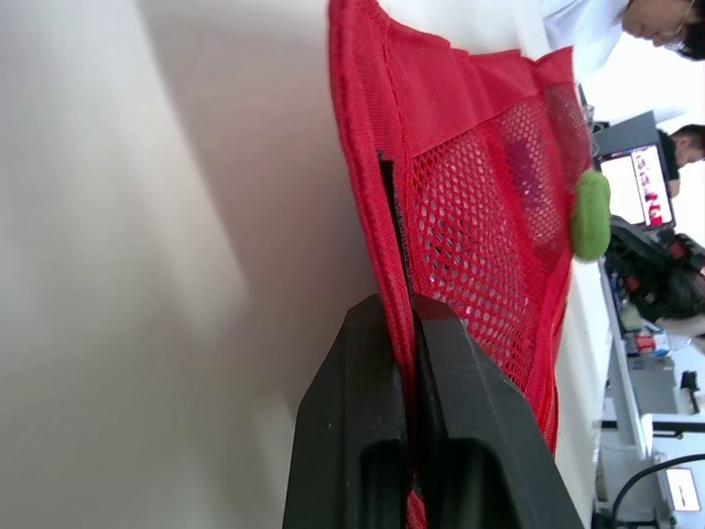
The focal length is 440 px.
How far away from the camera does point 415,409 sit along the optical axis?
69 millimetres

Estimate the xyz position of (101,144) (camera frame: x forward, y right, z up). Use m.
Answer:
(0.073, -0.043, 0.021)

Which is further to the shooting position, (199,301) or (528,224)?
(528,224)

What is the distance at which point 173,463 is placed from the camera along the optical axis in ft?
0.240

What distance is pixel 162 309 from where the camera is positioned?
77 mm

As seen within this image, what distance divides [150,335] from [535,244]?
0.574 ft

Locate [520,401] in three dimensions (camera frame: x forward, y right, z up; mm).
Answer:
(63, 24, -19)

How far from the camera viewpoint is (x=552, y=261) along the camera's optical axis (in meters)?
0.213

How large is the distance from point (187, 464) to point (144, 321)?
1.01 inches

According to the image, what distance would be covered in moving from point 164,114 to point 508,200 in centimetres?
13.7

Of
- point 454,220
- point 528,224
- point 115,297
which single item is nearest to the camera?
point 115,297

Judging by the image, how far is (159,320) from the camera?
0.076 metres

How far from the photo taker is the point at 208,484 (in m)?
0.076

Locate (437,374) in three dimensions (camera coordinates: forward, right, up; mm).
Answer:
(63, 12, -15)

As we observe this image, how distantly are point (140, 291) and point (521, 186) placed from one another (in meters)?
0.174

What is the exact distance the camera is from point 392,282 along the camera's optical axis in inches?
2.78

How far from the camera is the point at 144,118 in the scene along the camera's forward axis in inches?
3.12

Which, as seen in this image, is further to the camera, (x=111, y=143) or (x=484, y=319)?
(x=484, y=319)

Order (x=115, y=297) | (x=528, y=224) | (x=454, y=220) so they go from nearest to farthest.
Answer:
(x=115, y=297) < (x=454, y=220) < (x=528, y=224)

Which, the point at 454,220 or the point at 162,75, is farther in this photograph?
the point at 454,220

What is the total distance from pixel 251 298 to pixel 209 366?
0.016m

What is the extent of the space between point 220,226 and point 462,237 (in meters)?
0.073

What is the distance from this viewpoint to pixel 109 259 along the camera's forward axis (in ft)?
0.235
